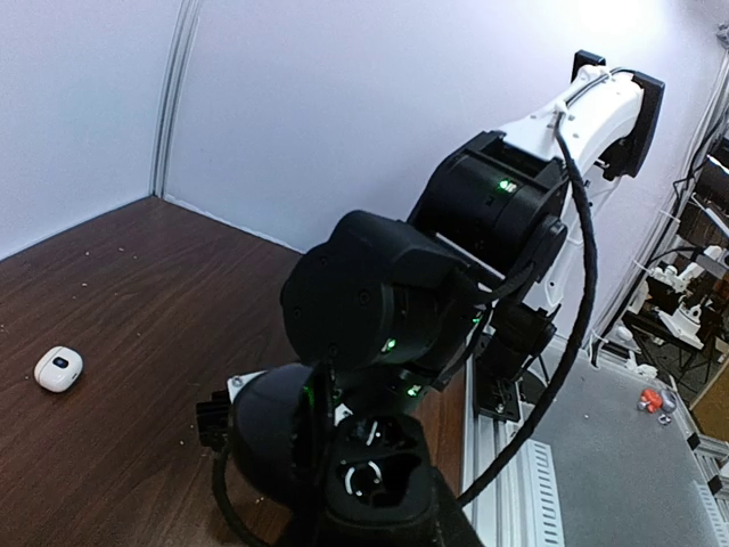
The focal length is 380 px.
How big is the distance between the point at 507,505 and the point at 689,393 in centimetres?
327.0

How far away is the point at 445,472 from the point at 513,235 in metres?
0.293

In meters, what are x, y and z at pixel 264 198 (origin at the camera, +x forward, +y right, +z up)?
(0.741, -0.223, 0.173)

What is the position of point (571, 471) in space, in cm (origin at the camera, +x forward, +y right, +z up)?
(41.4, 25.6, -24.3)

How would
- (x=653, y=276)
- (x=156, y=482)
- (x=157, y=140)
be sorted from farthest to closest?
1. (x=653, y=276)
2. (x=157, y=140)
3. (x=156, y=482)

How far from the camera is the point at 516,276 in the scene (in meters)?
0.193

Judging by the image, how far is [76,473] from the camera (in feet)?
0.759

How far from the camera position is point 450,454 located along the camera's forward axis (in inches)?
15.72

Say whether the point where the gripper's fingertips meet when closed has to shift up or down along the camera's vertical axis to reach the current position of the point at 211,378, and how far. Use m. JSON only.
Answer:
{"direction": "down", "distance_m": 0.051}

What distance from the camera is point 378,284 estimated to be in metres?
0.148

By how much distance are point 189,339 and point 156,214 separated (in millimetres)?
372

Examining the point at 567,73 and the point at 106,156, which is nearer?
the point at 567,73

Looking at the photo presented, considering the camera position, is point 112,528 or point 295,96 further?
point 295,96

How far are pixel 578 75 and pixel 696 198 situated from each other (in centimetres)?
45.7

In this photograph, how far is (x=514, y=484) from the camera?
376mm

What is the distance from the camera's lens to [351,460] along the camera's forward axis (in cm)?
7.0

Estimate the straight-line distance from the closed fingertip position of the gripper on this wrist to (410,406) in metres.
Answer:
0.142

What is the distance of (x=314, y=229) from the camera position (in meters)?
0.743

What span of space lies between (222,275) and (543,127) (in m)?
0.497

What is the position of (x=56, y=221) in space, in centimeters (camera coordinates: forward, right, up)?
(51.1, -56.4, 11.1)

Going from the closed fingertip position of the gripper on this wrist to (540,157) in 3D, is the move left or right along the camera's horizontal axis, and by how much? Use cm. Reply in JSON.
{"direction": "right", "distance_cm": 9.9}

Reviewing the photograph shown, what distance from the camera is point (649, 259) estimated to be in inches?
23.87

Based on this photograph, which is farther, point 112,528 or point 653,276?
point 653,276

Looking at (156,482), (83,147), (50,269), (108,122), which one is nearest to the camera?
(156,482)

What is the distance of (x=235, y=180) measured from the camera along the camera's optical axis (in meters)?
0.739

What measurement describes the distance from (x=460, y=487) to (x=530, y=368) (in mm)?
297

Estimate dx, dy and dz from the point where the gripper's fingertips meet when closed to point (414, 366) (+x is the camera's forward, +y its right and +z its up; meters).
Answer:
(0.126, 0.022, 0.005)
